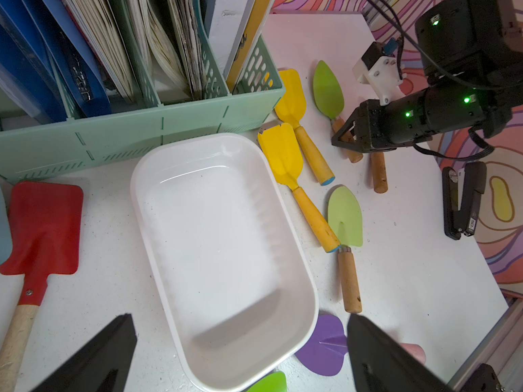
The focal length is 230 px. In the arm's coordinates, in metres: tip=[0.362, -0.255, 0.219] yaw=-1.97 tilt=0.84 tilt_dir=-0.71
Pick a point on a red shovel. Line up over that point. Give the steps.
Red shovel: at (44, 205)
Going straight down, the gripper lands at: (184, 297)
Offset right in the picture ≈ -0.158 m
Offset up in the picture ≈ 0.091 m
Picture right, in the arm's axes = (cos(yaw), sin(yaw)) = (cos(-1.97), sin(-1.97)) = (-0.389, -0.921)
Picture up, in the arm's axes = (-sin(yaw), cos(yaw)) = (0.921, -0.389)
Move = offset right × picture right + offset up × picture up = -0.158 × (-0.389, -0.921) + 0.091 × (0.921, -0.389) = (0.145, 0.110) m
Target = tip + move = (0.362, -0.255) + (0.145, 0.110) = (0.507, -0.145) m
Distance to move = √(0.145² + 0.110²) = 0.182 m
Lined up before the move (within 0.02 m)? 0.182 ≥ 0.02, so no
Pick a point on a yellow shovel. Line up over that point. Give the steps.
Yellow shovel: at (277, 141)
Going straight down, the gripper lands at: (184, 297)
Offset right in the picture ≈ 0.129 m
Offset up in the picture ≈ 0.218 m
Picture right, in the arm's axes = (cos(yaw), sin(yaw)) = (cos(-1.97), sin(-1.97)) = (-0.389, -0.921)
Picture up, in the arm's axes = (-sin(yaw), cos(yaw)) = (0.921, -0.389)
Move = offset right × picture right + offset up × picture up = 0.129 × (-0.389, -0.921) + 0.218 × (0.921, -0.389) = (0.151, -0.204) m
Target = tip + move = (0.362, -0.255) + (0.151, -0.204) = (0.513, -0.459) m
Distance to move = √(0.151² + (-0.204)²) = 0.254 m
Lined up before the move (within 0.02 m)? 0.254 ≥ 0.02, so no
